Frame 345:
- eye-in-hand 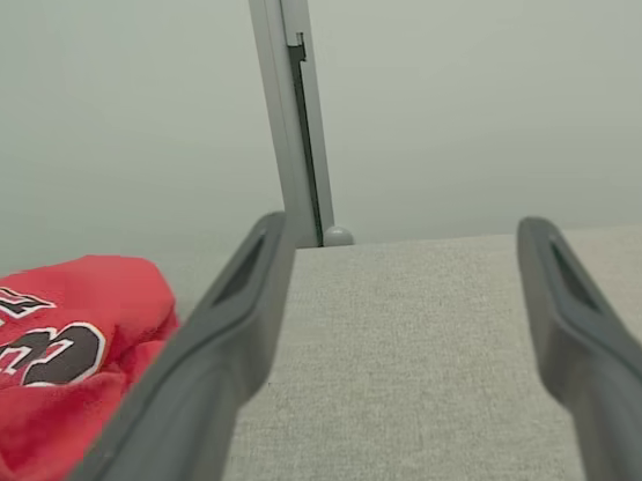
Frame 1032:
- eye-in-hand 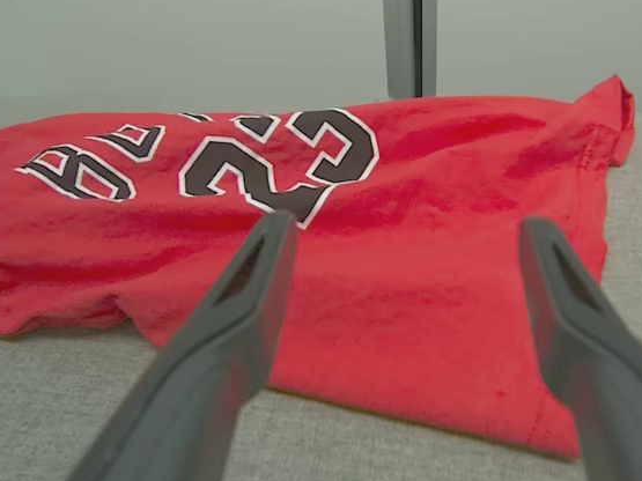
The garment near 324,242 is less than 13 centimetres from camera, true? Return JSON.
{"value": false}
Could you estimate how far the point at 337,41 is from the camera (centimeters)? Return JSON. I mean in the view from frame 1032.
{"value_cm": 69.8}
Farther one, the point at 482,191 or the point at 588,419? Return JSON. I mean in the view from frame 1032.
{"value": "point at 482,191"}
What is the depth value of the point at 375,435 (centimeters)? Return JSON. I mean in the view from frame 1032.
{"value_cm": 19.2}
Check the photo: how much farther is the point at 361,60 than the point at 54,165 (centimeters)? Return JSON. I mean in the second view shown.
{"value_cm": 42.6}
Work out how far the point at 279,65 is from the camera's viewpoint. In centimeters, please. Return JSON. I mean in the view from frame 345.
{"value_cm": 68.7}
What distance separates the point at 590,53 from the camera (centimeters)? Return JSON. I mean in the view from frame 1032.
{"value_cm": 61.3}
